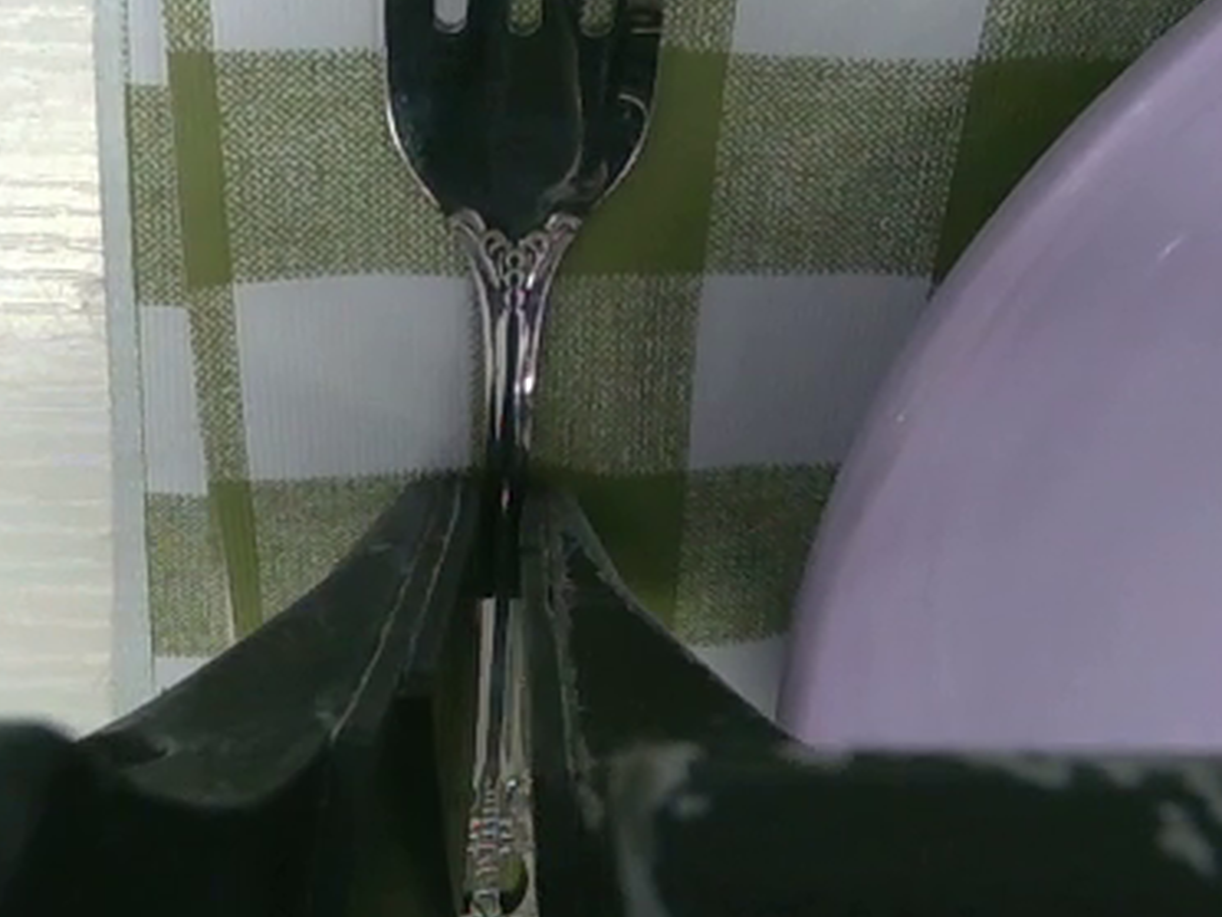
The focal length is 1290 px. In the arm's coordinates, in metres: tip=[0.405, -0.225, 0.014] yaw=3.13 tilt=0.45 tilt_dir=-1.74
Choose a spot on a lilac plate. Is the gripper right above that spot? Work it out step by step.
Lilac plate: at (1207, 471)
Where the gripper would land: (500, 500)
Error right in the image ≈ 0.082 m
Error up in the image ≈ 0.004 m
Image right, in the arm's axes = (cos(yaw), sin(yaw)) = (cos(3.13), sin(3.13)) = (-1.000, 0.012)
Image up, in the arm's axes = (-sin(yaw), cos(yaw)) = (-0.012, -1.000)
Move = error right × image right + error up × image up = 0.082 × (-1.000, 0.012) + 0.004 × (-0.012, -1.000) = (-0.082, -0.003) m
Goal = tip + move = (0.405, -0.225) + (-0.082, -0.003) = (0.323, -0.228) m
Length of the move = √((-0.082)² + (-0.003)²) = 0.082 m
Lined up (within 0.02 m)? 0.082 ≥ 0.02, so no
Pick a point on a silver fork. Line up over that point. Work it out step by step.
Silver fork: at (514, 119)
Where the gripper would land: (500, 500)
Error right in the image ≈ 0.001 m
Error up in the image ≈ 0.046 m
Image right, in the arm's axes = (cos(yaw), sin(yaw)) = (cos(3.13), sin(3.13)) = (-1.000, 0.012)
Image up, in the arm's axes = (-sin(yaw), cos(yaw)) = (-0.012, -1.000)
Move = error right × image right + error up × image up = 0.001 × (-1.000, 0.012) + 0.046 × (-0.012, -1.000) = (-0.002, -0.046) m
Goal = tip + move = (0.405, -0.225) + (-0.002, -0.046) = (0.403, -0.271) m
Length of the move = √((-0.002)² + (-0.046)²) = 0.046 m
Lined up before moving (within 0.02 m)? 0.046 ≥ 0.02, so no
